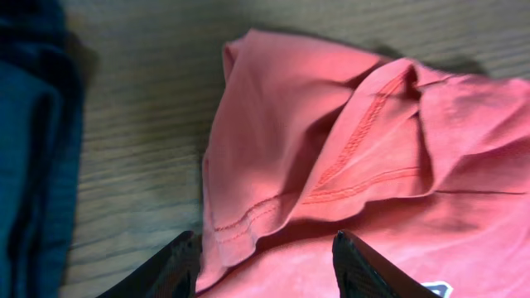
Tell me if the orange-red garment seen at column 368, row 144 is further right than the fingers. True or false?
True.
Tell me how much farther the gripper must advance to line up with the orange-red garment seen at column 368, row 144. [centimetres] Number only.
5.9
